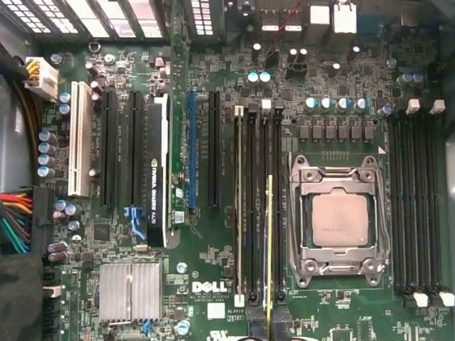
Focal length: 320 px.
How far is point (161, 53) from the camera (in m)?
0.26
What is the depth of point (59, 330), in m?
0.24
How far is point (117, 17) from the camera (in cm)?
22.6
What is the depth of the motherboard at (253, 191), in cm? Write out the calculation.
True size ≈ 30.2 cm
Opposite edges: (58, 200), (444, 184)
Size in the image = √((444 - 58)² + (200 - 184)²) = 386 px
Distance from the camera = focal length × true size / size in the image = 320 × 30.2 / 386 = 25.0 cm
